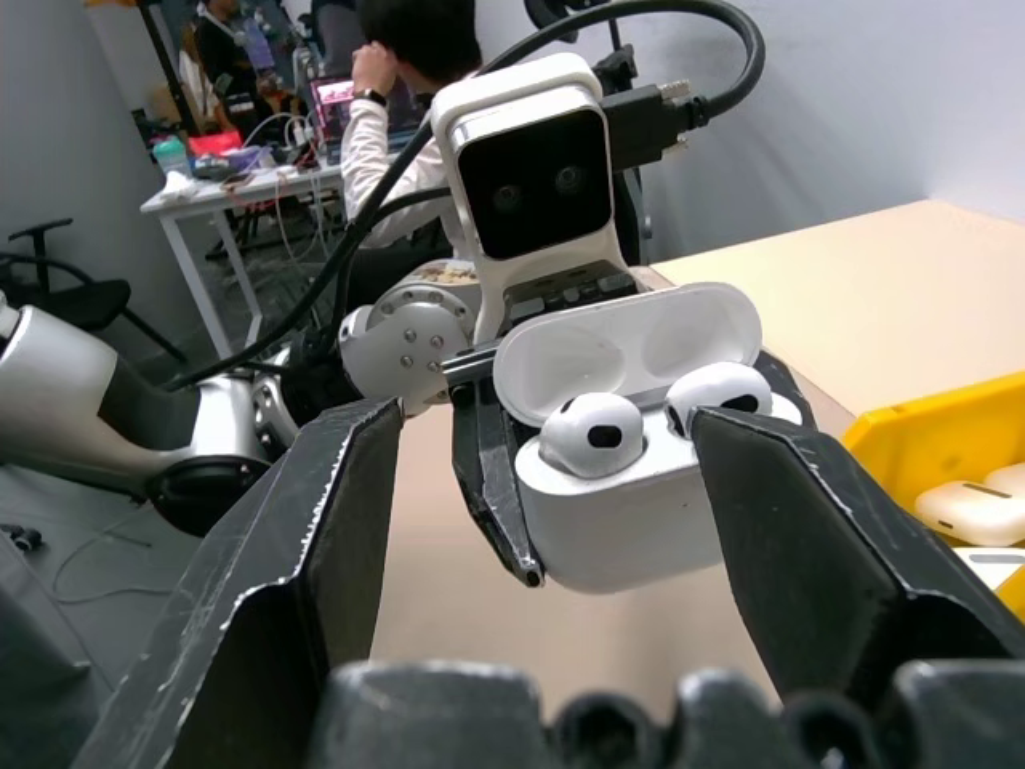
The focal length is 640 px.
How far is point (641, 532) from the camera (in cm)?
11.6
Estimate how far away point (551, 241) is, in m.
0.175
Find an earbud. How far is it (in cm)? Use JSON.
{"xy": [593, 439], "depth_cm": 11.3}
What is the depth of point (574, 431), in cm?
11.3
